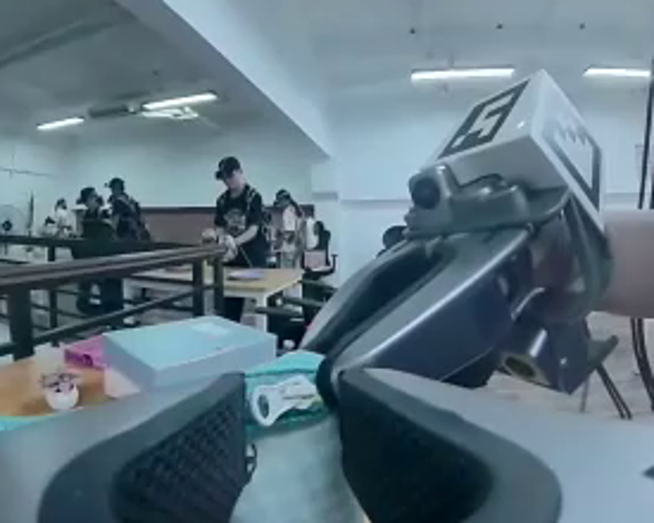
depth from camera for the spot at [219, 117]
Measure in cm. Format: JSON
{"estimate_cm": 529.0}
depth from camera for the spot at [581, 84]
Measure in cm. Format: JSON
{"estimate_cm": 485.7}
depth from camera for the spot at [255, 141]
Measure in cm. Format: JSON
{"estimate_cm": 538.2}
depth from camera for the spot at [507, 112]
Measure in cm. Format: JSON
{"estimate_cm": 17.0}
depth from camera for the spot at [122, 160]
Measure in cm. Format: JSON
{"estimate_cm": 542.5}
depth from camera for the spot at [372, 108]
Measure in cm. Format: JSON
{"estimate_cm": 518.5}
